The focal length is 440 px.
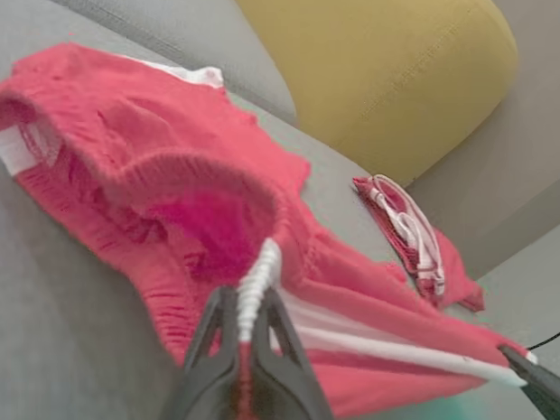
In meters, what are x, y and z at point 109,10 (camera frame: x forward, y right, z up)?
(0.543, -0.205, 0.239)

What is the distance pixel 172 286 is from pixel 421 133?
2.687 feet

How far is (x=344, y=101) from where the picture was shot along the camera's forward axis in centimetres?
85.0

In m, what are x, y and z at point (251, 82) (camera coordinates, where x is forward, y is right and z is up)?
(0.710, -0.045, 0.195)

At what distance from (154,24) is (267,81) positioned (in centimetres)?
21.4

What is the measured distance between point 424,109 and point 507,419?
1.902 ft

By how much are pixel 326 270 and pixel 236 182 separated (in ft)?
0.19

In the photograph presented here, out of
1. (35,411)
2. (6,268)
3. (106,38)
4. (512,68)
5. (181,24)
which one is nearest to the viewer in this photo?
(35,411)

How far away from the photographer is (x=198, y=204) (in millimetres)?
170

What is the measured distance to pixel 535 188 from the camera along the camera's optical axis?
0.89 m

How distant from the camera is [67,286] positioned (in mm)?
172

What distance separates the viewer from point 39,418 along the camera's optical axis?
13.4 cm

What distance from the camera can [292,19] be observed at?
99.1 centimetres

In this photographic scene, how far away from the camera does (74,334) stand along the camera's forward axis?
6.36 inches

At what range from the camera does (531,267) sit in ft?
3.44

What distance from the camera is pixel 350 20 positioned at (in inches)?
34.75

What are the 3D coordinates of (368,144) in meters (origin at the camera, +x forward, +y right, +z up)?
(0.873, 0.166, 0.122)

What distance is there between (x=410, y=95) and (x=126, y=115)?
718 mm

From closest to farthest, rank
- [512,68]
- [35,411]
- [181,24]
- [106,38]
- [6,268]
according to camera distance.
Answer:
[35,411] → [6,268] → [106,38] → [181,24] → [512,68]

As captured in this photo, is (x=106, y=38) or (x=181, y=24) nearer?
(x=106, y=38)

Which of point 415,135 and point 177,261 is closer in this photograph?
point 177,261

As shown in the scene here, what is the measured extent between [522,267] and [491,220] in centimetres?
22.3

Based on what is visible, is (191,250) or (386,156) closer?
(191,250)
